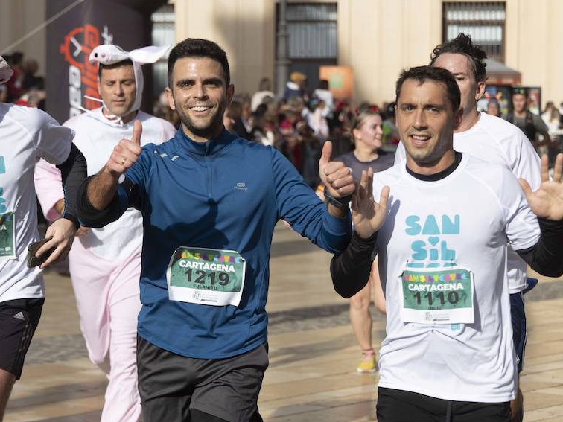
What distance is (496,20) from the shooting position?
41.3 metres

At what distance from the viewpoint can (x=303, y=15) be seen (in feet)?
137

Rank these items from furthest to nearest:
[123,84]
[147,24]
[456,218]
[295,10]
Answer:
[295,10] > [147,24] > [123,84] > [456,218]

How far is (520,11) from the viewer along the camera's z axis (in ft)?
134

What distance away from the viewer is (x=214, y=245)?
4.93 metres

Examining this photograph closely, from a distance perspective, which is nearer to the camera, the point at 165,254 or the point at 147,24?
the point at 165,254

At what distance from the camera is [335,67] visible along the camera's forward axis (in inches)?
1628

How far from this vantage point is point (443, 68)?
16.1 ft

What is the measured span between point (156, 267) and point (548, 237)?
1230mm

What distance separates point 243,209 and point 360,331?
515 centimetres

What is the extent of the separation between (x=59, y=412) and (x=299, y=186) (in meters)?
4.15

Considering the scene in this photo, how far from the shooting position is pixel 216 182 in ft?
16.2

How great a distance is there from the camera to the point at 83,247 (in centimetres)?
735

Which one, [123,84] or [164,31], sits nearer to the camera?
[123,84]

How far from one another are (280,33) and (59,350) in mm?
26952

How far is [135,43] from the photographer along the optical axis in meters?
14.2

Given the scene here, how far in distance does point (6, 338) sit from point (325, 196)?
1396 millimetres

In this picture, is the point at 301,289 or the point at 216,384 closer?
the point at 216,384

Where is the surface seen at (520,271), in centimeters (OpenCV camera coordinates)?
(90, 23, 595)

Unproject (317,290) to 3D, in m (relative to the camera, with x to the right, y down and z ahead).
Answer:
(0.35, 0.77, 15.23)

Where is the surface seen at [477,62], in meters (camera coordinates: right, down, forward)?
(0.75, -0.57, 6.08)

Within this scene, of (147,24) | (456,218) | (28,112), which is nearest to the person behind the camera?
(456,218)

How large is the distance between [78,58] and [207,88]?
9508 mm
